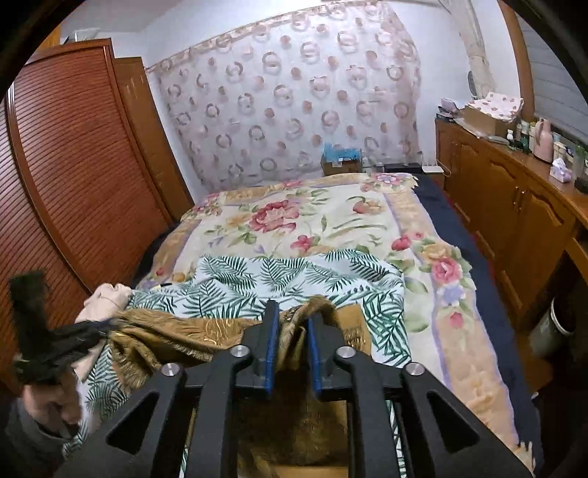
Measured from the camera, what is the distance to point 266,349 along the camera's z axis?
8.4 cm

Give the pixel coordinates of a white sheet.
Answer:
(294, 279)

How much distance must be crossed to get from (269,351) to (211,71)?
2163 millimetres

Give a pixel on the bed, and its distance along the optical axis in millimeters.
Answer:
[312, 228], 936 millimeters

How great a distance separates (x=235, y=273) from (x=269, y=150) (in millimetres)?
1478

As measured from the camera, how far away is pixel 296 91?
150.9 centimetres

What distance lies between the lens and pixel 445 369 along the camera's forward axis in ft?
1.28

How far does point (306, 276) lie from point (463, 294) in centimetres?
46.3

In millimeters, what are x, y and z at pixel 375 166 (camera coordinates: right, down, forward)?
(671, -689, 1709)

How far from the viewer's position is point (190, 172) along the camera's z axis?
2082mm

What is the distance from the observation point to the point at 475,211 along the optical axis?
1156mm

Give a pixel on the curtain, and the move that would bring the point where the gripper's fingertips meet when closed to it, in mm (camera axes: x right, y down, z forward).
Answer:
[287, 103], offset (-50, -1223, 1453)

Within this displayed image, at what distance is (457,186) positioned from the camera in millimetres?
1359

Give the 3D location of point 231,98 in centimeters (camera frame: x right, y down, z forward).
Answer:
(-52.3, -128.5, 157.8)

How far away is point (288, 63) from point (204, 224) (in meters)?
1.41

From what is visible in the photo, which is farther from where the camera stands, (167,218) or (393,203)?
(167,218)

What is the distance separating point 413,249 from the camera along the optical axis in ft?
2.31

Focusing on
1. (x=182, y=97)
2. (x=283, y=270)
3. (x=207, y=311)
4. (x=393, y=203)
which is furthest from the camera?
(x=182, y=97)

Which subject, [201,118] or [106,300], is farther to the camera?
[201,118]

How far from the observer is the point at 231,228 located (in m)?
1.10

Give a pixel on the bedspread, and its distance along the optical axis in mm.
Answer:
(294,221), 1016 mm
